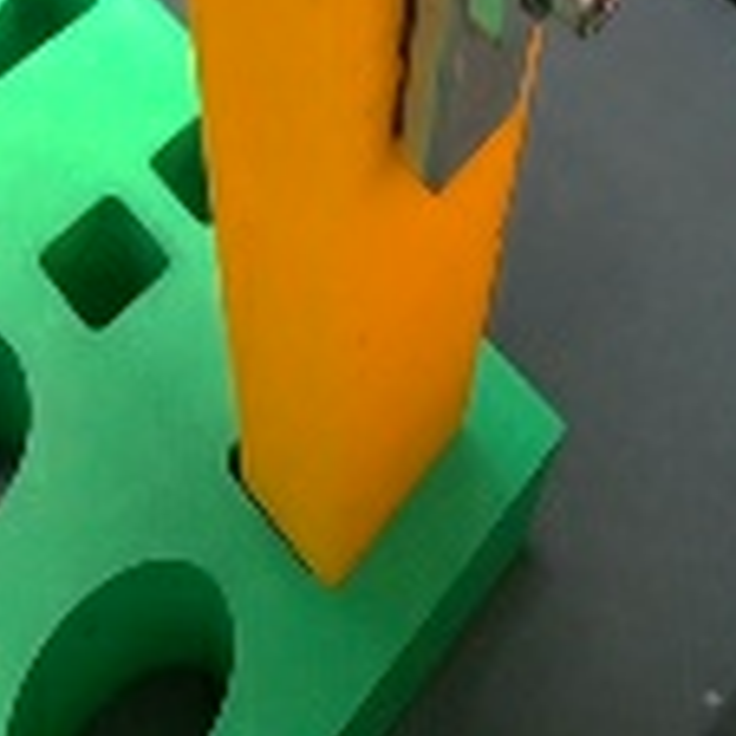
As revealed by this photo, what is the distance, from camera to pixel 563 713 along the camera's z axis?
0.28m

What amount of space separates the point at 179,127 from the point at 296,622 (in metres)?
0.12

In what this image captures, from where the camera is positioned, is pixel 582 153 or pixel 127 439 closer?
pixel 127 439

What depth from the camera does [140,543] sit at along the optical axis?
0.24 meters

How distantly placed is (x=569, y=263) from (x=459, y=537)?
0.410ft

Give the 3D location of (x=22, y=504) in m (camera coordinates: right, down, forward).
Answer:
(-0.082, 0.024, 0.240)

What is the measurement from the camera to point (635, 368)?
0.34 m

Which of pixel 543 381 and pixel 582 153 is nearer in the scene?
pixel 543 381

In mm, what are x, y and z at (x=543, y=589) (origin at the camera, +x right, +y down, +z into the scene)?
(49, 46, 300)

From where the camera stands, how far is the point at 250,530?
0.24 meters

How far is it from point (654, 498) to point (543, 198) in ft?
0.29

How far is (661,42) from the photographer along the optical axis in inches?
15.79

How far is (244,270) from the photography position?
0.17 meters

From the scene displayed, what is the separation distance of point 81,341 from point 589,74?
219mm

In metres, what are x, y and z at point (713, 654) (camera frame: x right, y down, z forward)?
(0.095, 0.059, 0.297)

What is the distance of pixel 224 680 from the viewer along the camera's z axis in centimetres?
27.2

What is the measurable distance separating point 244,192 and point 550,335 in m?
0.20

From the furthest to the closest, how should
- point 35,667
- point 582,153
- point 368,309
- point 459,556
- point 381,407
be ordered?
point 582,153, point 459,556, point 35,667, point 381,407, point 368,309

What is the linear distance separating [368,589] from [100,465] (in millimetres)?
68

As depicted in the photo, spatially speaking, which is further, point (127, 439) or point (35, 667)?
point (127, 439)

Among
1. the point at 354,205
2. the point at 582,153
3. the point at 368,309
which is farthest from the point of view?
the point at 582,153

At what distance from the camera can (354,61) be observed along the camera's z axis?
0.406ft

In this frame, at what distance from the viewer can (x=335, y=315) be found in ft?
0.53
